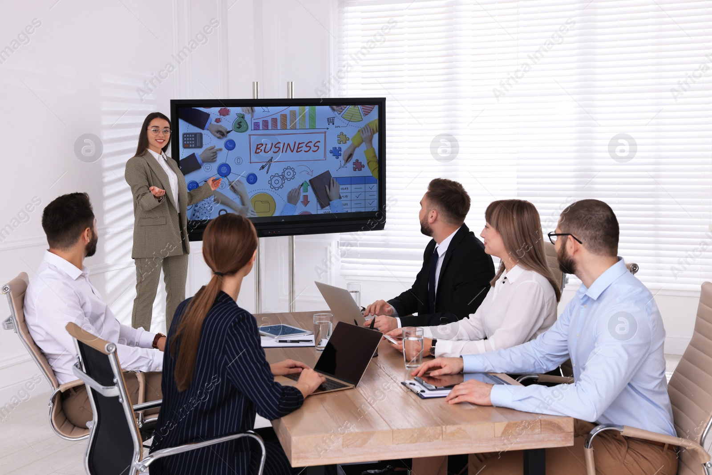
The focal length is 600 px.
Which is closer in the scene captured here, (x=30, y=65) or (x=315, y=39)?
(x=30, y=65)

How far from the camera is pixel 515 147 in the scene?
523cm

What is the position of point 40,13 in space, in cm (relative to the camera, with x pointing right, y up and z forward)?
(-202, 143, 386)

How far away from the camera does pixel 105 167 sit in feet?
14.4

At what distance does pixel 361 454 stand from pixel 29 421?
2.81 metres

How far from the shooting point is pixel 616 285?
185cm

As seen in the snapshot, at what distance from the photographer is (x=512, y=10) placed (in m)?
5.18

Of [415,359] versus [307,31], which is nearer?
[415,359]

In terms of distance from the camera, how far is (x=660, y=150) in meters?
4.91

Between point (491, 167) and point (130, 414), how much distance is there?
4.21 meters

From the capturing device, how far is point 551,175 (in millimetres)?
5180

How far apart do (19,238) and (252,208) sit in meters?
1.55

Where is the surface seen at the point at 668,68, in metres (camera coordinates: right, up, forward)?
(2.51, 1.36, 4.85)

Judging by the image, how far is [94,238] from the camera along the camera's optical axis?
8.12ft

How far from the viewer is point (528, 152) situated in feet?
17.1

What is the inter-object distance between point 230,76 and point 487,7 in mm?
2414

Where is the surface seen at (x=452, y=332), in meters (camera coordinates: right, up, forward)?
(0.43, -0.42, 2.65)

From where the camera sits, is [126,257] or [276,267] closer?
[126,257]

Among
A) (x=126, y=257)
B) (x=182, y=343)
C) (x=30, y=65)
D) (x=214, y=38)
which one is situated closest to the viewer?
(x=182, y=343)

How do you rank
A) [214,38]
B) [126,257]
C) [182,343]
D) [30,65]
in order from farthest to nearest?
[214,38] → [126,257] → [30,65] → [182,343]

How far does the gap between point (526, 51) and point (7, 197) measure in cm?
410

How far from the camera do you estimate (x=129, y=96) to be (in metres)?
4.66

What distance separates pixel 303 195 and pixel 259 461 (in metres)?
3.02
